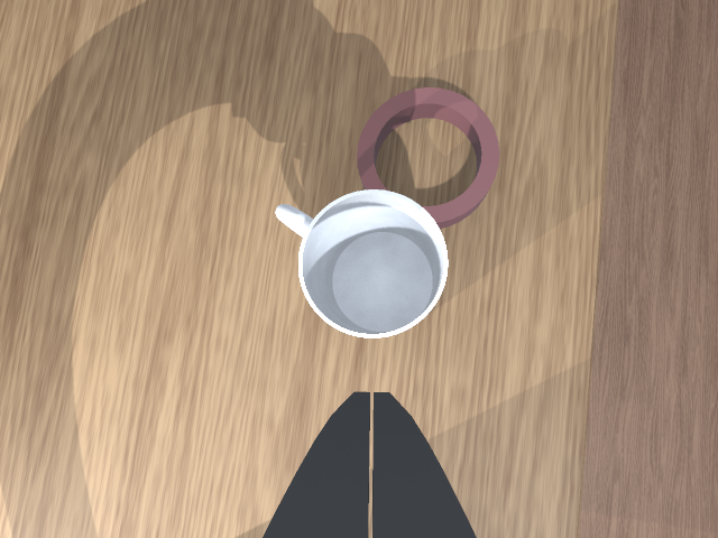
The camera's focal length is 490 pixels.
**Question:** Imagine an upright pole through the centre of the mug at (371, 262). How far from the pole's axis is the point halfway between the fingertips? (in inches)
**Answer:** 2in

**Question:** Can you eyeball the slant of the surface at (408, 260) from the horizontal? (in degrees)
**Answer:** 0 deg

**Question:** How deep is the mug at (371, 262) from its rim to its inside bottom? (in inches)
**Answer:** 4in

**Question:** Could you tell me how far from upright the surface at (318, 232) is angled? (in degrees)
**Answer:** 1 deg

